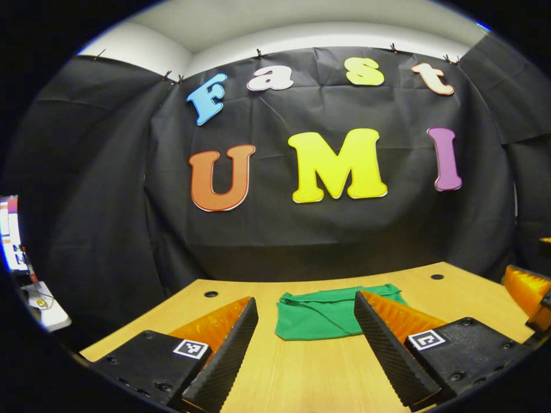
distance from camera to point (313,113) = 63 centimeters
camera depth of point (181,204) = 72 centimeters
depth reading for point (306,265) = 64 centimeters
distance from camera to point (243,167) = 68 centimeters
point (183,301)-point (166,179) closer to camera = Point (183,301)
depth of point (404,214) = 56 centimeters
distance from point (166,179) to point (313,113) = 68 centimeters
